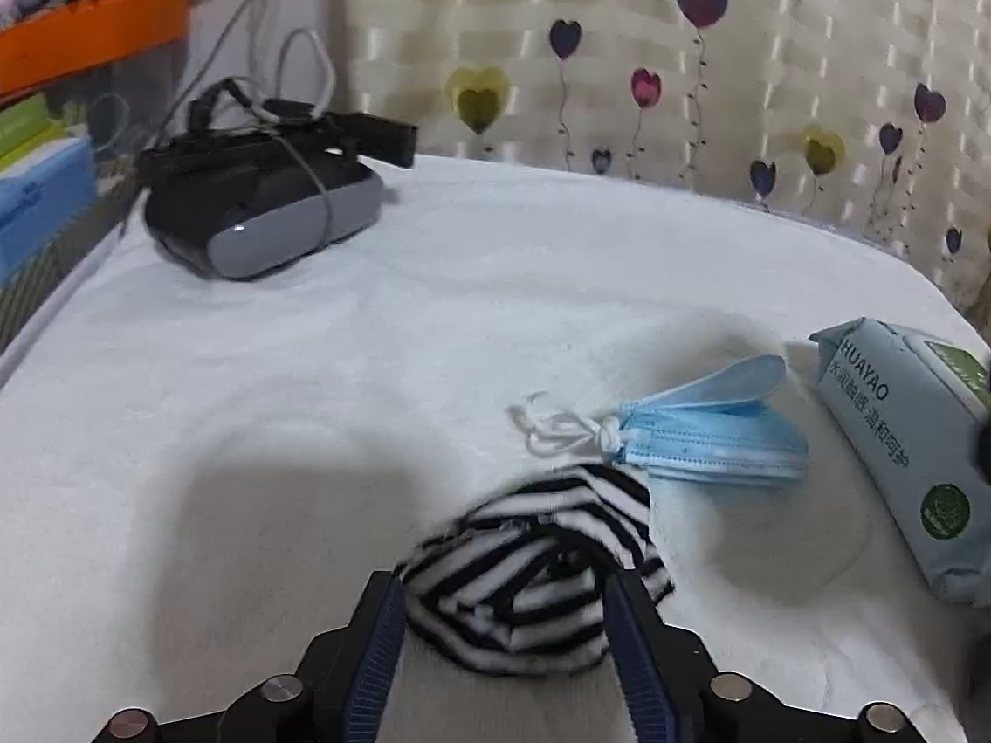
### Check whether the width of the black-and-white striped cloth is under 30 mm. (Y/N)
N

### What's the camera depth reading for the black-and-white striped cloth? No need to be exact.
143 mm

